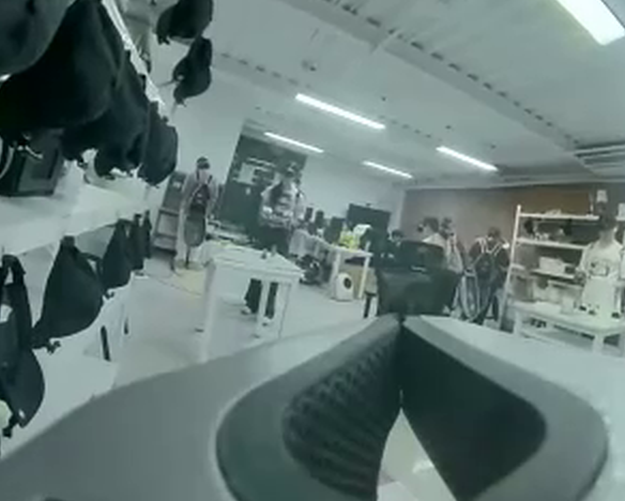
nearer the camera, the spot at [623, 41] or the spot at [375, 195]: the spot at [623, 41]
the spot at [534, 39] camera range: 1.74 metres
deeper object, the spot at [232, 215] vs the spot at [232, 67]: the spot at [232, 215]
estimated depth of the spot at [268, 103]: 4.31 metres
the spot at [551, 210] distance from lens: 3.93 metres
